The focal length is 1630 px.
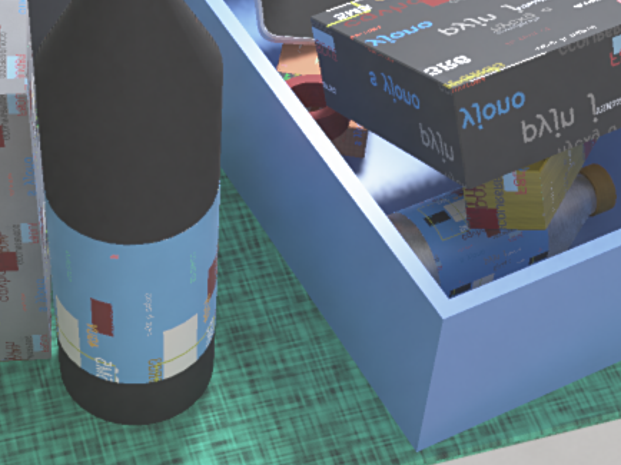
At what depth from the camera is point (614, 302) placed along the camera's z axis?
0.89 metres

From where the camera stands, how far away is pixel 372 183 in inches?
40.35

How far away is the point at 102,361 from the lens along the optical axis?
85.8 centimetres

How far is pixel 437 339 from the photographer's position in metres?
0.82

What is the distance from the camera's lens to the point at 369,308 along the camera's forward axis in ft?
2.92

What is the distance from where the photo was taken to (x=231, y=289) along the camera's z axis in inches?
38.04

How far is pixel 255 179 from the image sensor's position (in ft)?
3.22

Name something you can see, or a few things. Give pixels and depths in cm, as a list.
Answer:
- bottle [132,182]: 74.9 cm

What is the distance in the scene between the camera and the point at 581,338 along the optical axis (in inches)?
35.57
